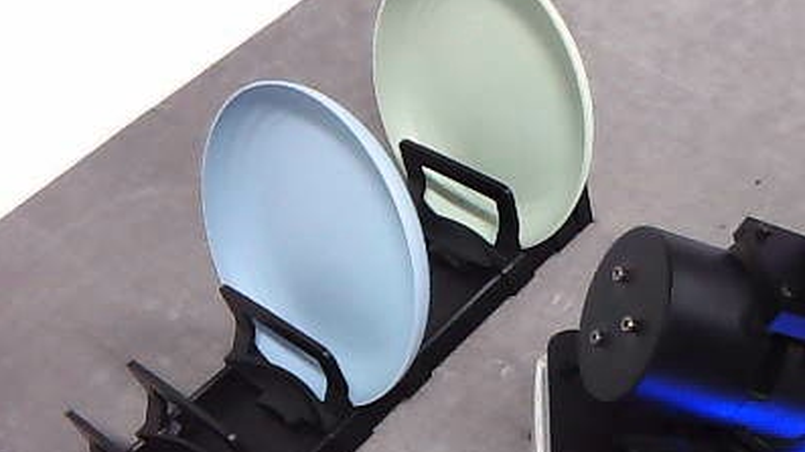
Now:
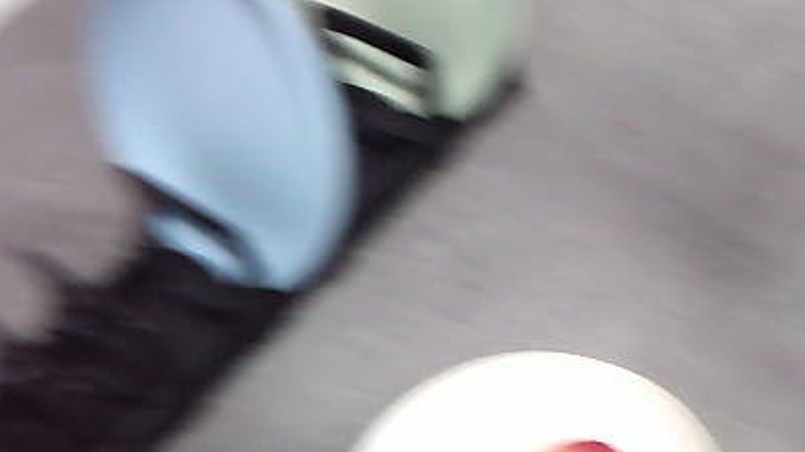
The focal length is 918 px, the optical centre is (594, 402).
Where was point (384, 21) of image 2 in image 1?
[468, 158]
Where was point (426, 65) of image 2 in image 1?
[506, 200]
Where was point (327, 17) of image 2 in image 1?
[416, 154]
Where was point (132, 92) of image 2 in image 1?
[237, 221]
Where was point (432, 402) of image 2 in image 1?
out of view
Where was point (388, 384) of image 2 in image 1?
out of view
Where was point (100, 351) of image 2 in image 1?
out of view
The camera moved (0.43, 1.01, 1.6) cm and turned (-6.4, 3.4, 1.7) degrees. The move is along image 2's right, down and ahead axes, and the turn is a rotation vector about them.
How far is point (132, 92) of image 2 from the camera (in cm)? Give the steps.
Same point in image 1: (237, 221)
Lens distortion: small
Corrected for the turn = (237, 221) rotated by (6.4, -3.4, -1.7) degrees = (154, 118)
Disparity in y = 118 - 92 = 26 px
Pixels from centre = 118 - 402 = -284 px
Depth = (focal length × move down - pixels from centre × move ahead) / disparity = (918 × 1.01 - (-284) × 1.6) / 26 = (927.18 - (-454.4)) / 26 = 1381.58 / 26 = 53.1 cm
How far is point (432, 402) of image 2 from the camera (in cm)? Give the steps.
Same point in image 1: out of view, so can't triangulate
Depth ≈ 51.1 cm
